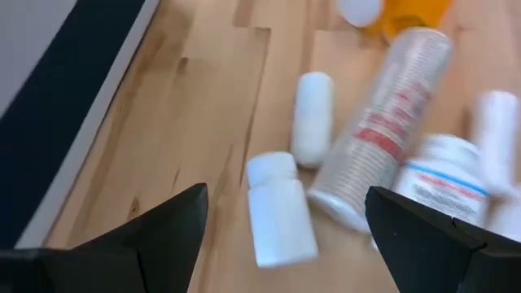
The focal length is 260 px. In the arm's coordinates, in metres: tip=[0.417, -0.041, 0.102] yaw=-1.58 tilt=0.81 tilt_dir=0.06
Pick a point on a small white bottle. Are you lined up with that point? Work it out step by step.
Small white bottle: at (279, 209)
Spot straight below the gripper: (287, 225)
Offset right in the picture ≈ -0.004 m
Offset up in the picture ≈ 0.011 m
Picture right, in the arm's axes = (cos(yaw), sin(yaw)) = (cos(-1.58), sin(-1.58)) = (-0.009, -1.000)
Picture up, in the arm's axes = (-sin(yaw), cos(yaw)) = (1.000, -0.009)
Move = offset right · picture right + offset up · picture up = -0.004 · (-0.009, -1.000) + 0.011 · (1.000, -0.009) = (0.011, 0.004) m
Goal = tip + move = (0.417, -0.041) + (0.011, 0.004) = (0.428, -0.037) m
Length of the move = √(0.011² + 0.004²) = 0.012 m
Lined up (within 0.02 m)? 0.012 < 0.02, so yes
